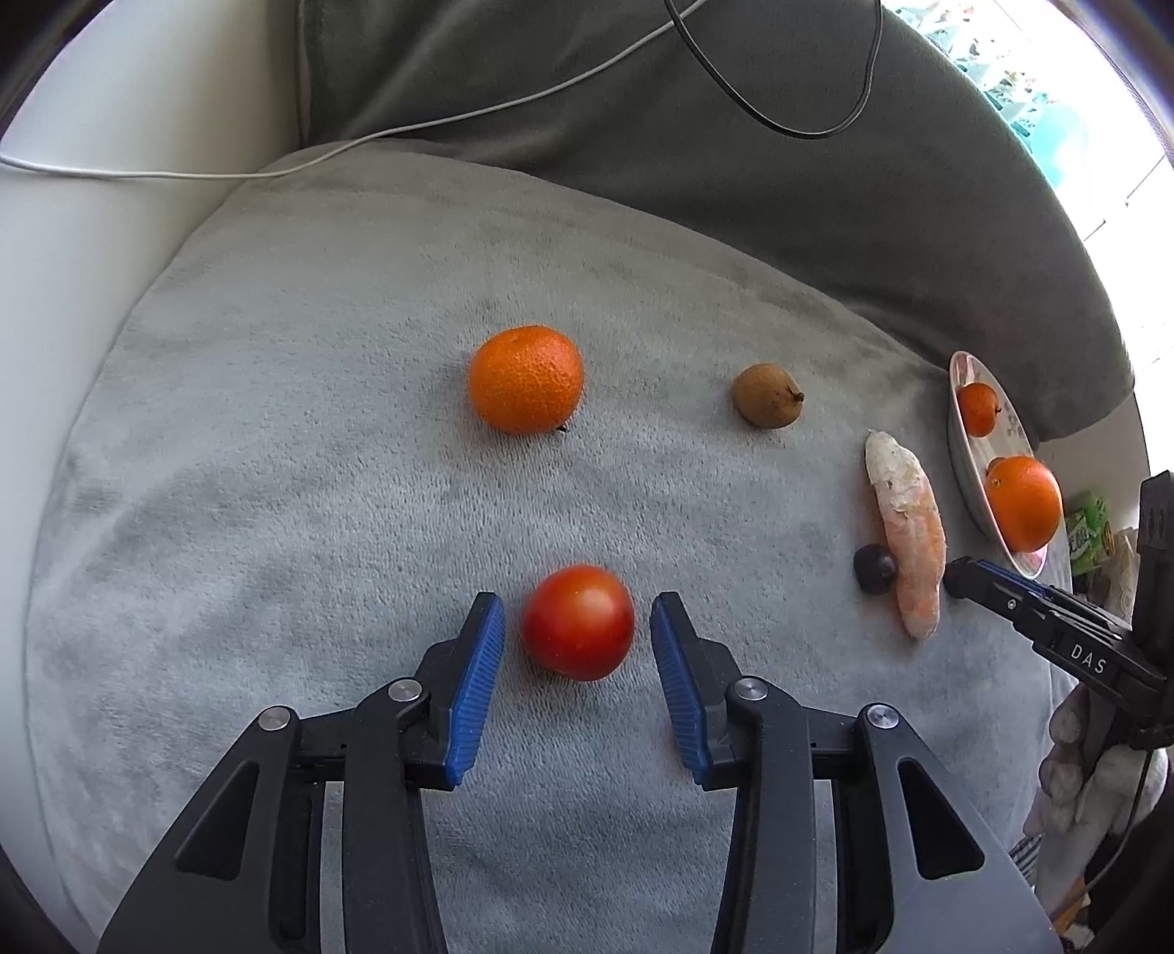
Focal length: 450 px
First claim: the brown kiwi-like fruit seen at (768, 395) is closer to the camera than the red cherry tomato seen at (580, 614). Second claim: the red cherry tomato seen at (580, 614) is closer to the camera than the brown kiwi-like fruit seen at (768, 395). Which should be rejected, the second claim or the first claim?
the first claim
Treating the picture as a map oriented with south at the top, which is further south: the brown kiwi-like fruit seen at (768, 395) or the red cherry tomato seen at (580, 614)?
the brown kiwi-like fruit
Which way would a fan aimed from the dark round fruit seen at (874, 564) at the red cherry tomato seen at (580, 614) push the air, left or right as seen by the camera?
left
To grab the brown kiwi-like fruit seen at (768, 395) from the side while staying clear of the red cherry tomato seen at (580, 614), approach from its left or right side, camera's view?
right
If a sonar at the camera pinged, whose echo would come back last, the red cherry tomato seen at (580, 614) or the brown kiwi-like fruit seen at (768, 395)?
the brown kiwi-like fruit
